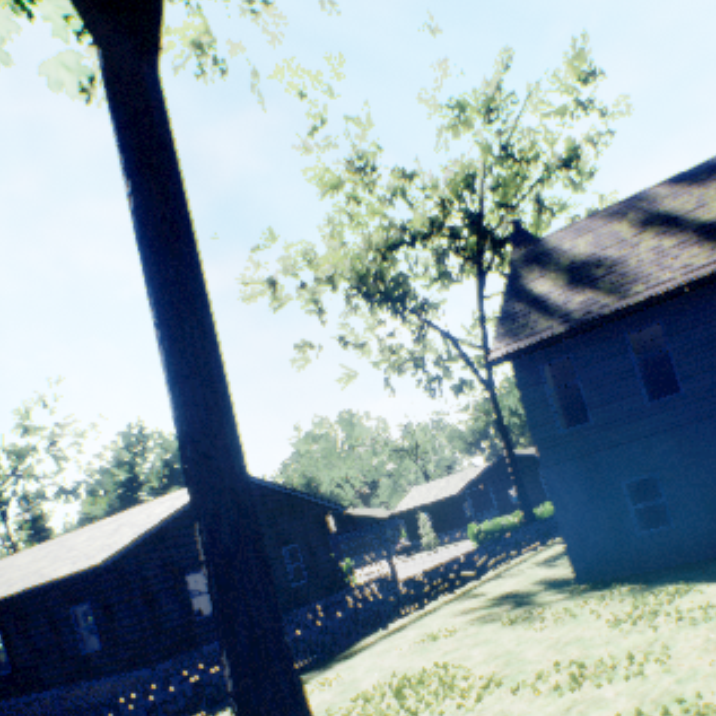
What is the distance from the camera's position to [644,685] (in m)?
9.12

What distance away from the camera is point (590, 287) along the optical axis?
825 inches

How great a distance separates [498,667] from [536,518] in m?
28.3

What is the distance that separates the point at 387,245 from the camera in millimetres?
35565

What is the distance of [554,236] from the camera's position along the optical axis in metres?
25.5

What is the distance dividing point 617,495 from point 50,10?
628 inches

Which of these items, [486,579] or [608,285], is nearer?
[608,285]

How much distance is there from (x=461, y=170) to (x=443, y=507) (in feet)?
149

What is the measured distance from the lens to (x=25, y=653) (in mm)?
24549

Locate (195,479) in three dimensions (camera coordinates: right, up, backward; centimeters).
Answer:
(-114, -89, -517)

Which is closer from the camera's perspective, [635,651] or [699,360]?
[635,651]

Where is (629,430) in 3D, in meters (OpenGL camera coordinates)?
(7.36, -2.00, -18.93)

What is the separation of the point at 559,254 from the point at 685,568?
11.2 meters

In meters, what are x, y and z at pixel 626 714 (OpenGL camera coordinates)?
(3.39, -4.49, -8.22)

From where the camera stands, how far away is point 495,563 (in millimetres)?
30269

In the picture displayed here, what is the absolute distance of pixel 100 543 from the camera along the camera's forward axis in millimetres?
24287

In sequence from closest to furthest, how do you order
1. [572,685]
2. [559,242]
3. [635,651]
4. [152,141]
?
[152,141]
[572,685]
[635,651]
[559,242]

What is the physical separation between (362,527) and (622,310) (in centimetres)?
1793

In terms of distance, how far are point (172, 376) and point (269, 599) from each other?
1737mm

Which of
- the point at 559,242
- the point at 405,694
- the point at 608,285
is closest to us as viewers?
the point at 405,694

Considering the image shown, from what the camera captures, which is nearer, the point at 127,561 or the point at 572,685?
the point at 572,685

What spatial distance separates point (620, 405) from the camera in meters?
19.1

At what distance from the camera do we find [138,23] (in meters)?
5.91
